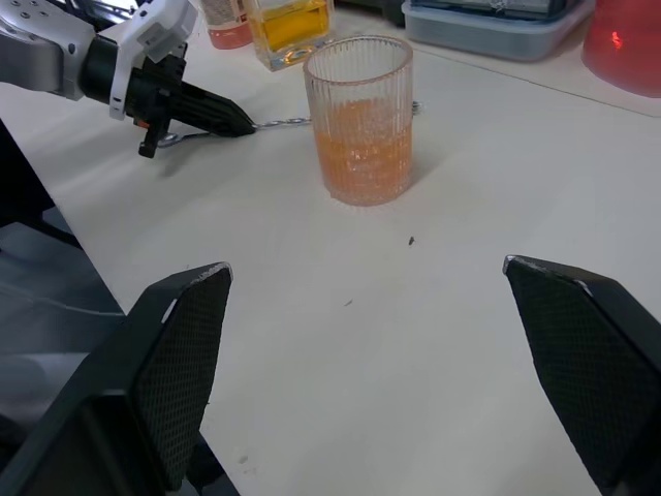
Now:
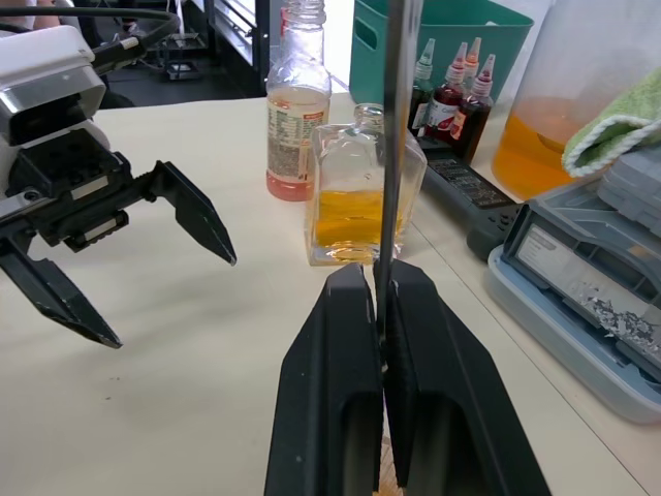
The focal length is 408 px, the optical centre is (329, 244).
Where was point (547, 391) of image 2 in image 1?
[473, 68]
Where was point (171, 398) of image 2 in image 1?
[212, 154]
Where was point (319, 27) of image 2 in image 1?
out of view
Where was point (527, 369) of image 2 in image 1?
[455, 64]
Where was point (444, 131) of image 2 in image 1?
out of view
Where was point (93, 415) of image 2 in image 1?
[163, 178]
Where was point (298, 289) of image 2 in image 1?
[272, 84]
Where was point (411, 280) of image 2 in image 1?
on the gripper
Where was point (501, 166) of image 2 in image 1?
out of view
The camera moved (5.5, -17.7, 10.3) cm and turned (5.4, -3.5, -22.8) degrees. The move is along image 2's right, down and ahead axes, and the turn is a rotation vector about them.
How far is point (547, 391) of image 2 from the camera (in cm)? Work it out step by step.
Same point in image 1: (473, 68)
Lens distortion: small
Corrected for the turn = (473, 68) rotated by (-5.4, 3.5, 22.8) degrees = (547, 180)
Shift in y = 180 - 391 = -211 px
Pixels from centre = 180 - 244 = -64 px
Depth = (focal length × move down - pixels from centre × move ahead) / shift = (408 × (-17.7) - (-64) × 10.3) / (-211) = (-7221.6 - (-659.2)) / (-211) = -6562.4 / (-211) = 31.1 cm
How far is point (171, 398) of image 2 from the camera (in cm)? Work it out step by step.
Same point in image 1: (212, 154)
Lens distortion: small
Corrected for the turn = (212, 154) rotated by (-5.4, 3.5, 22.8) degrees = (275, 162)
Shift in y = 162 - 398 = -236 px
Pixels from centre = 162 - 244 = -82 px
Depth = (focal length × move down - pixels from centre × move ahead) / shift = (408 × (-17.7) - (-82) × 10.3) / (-236) = (-7221.6 - (-844.6)) / (-236) = -6377 / (-236) = 27.0 cm
